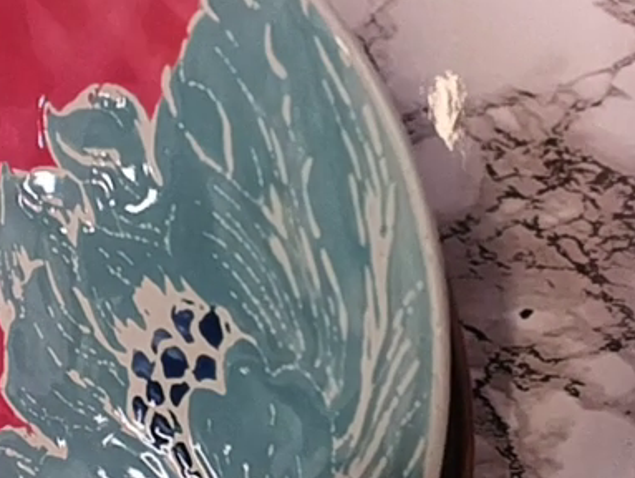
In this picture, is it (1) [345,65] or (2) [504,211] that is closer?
(1) [345,65]

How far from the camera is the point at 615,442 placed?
0.346 feet

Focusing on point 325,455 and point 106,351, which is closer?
point 325,455

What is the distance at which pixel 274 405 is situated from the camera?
110 millimetres

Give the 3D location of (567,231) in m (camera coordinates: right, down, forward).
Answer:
(0.052, -0.002, 0.112)

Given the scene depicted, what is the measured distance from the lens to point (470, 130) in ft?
0.40

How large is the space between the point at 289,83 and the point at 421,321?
4.8 cm

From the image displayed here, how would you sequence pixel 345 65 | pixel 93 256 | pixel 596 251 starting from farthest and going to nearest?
pixel 93 256 → pixel 596 251 → pixel 345 65

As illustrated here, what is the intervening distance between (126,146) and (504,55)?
8.9 cm

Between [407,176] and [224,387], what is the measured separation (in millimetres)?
61

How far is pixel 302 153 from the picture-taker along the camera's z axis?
0.10m

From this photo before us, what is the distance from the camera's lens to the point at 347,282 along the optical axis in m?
0.10

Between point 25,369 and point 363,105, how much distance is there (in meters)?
0.12

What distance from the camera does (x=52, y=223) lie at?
13.7cm

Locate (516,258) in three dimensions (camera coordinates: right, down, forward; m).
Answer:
(0.042, 0.004, 0.116)

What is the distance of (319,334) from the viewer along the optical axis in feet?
0.34

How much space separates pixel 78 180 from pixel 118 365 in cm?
4.6

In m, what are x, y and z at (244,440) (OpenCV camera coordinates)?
(-0.016, 0.042, 0.114)

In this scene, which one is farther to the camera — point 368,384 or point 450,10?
point 450,10

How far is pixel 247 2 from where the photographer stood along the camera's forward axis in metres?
0.10

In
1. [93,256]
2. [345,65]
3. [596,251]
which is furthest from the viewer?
[93,256]

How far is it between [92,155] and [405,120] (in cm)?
7.5

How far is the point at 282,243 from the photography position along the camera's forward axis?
10.7 cm
